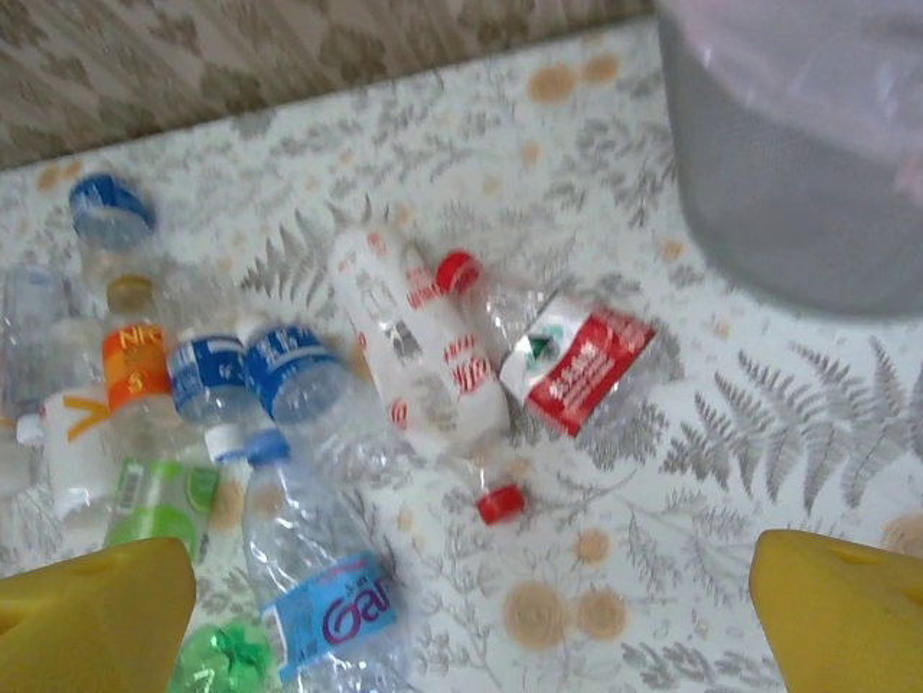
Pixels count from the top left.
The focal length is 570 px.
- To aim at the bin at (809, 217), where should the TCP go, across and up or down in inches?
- Right 6.3 in and up 0.7 in.
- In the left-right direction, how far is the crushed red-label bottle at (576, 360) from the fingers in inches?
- Right 2.7 in.
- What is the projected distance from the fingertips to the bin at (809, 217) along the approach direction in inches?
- 7.4 in.
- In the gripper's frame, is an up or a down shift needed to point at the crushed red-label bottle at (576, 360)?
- Down.
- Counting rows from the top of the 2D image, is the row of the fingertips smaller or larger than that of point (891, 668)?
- Smaller.
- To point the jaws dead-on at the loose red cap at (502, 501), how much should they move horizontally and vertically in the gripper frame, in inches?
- Right 0.9 in and down 6.5 in.
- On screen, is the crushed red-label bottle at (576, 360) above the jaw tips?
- Yes.
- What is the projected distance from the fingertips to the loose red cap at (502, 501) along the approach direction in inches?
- 8.2 in.
